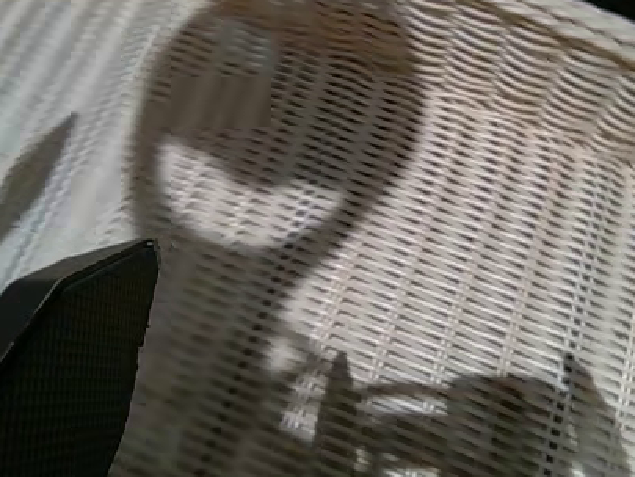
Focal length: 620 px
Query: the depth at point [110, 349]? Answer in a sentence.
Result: Point [110, 349] appears at a camera distance of 9.1 cm.
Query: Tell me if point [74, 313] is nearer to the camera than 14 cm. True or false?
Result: True.
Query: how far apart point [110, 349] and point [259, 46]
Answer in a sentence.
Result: distance from point [110, 349] to point [259, 46] is roughly 20.8 cm
